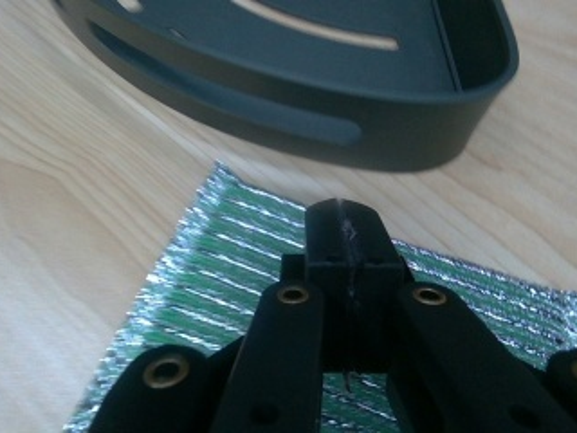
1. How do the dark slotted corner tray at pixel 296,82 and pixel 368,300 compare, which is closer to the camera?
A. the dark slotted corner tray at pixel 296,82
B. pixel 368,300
B. pixel 368,300
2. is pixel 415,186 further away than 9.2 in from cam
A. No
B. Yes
A. No
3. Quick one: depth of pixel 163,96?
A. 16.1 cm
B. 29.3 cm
A. 16.1 cm
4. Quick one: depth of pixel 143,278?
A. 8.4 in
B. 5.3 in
B. 5.3 in
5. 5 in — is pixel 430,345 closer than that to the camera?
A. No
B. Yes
B. Yes
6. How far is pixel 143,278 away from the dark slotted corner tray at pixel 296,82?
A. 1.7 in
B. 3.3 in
B. 3.3 in
